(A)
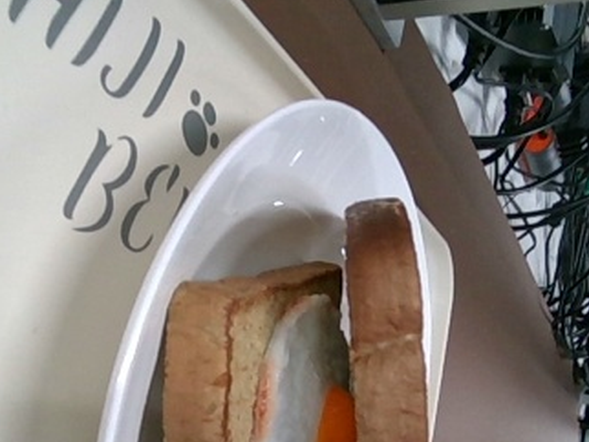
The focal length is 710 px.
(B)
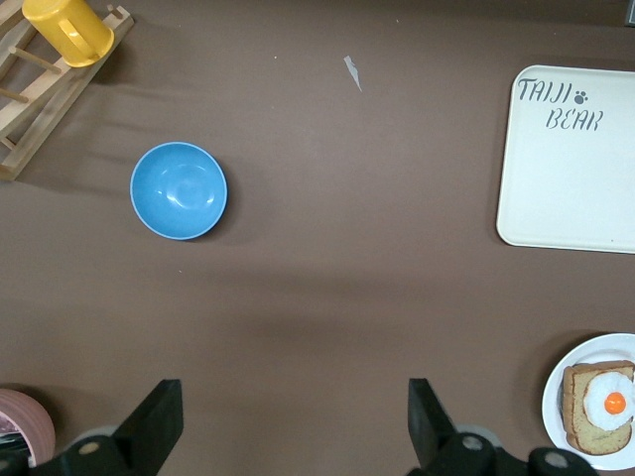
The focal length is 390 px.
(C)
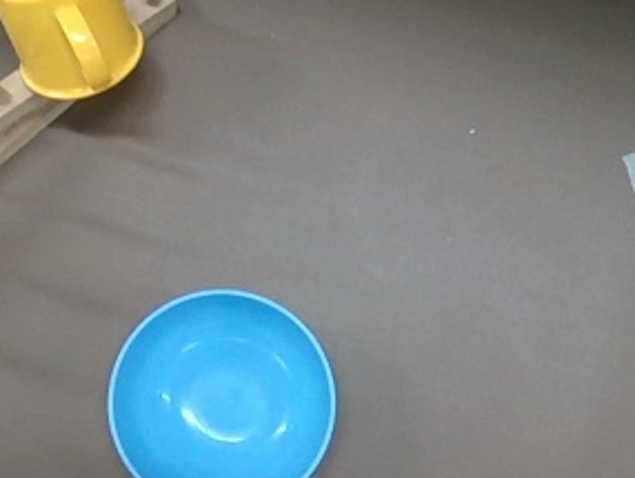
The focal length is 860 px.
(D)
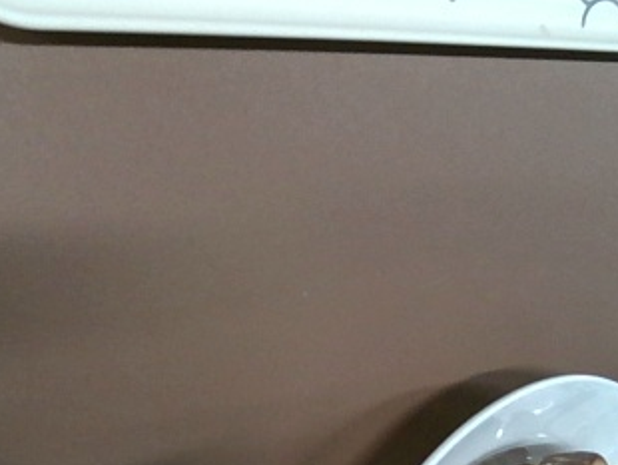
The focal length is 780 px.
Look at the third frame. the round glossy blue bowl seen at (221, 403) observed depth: 53.8 cm
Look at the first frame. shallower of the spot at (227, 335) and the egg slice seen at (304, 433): The spot at (227, 335)
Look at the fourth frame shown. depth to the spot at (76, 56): 20.4 cm
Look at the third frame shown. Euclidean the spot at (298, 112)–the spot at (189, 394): 19.7 cm
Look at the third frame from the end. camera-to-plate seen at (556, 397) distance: 58.8 cm
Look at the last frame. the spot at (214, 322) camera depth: 24.0 cm
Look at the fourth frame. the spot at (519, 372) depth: 33.6 cm
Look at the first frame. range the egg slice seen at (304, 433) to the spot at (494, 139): 38.4 cm
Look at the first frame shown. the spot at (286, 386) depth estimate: 18.9 cm
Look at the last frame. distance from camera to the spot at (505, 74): 30.8 cm
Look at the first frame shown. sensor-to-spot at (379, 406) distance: 19.3 cm
